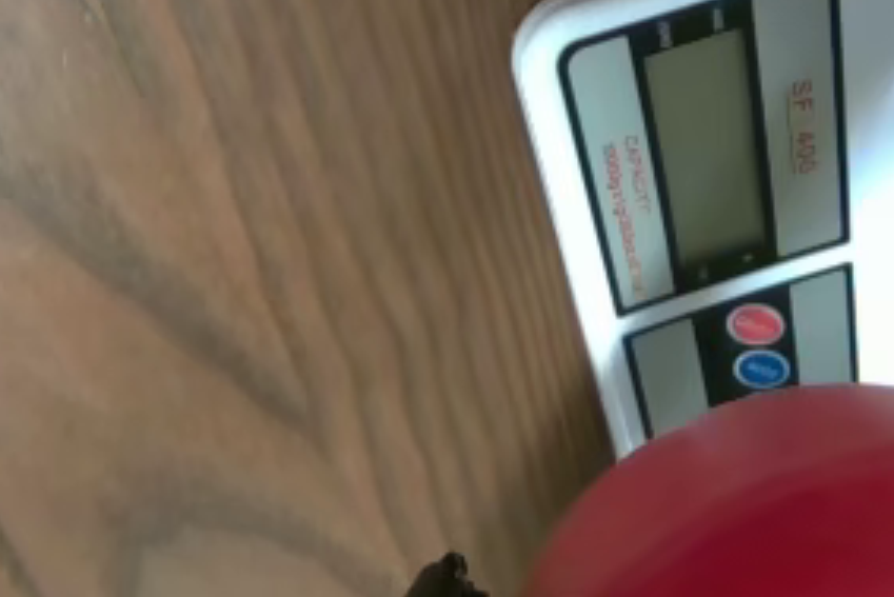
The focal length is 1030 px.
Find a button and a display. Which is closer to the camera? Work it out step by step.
Button: pixel (756, 326), depth: about 24.2 cm
Display: pixel (702, 105), depth: about 20.5 cm
Compare the depths: 20.5 < 24.2
Closer to the camera: display
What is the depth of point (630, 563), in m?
0.08
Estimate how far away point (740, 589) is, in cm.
10.0
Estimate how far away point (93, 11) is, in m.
0.17
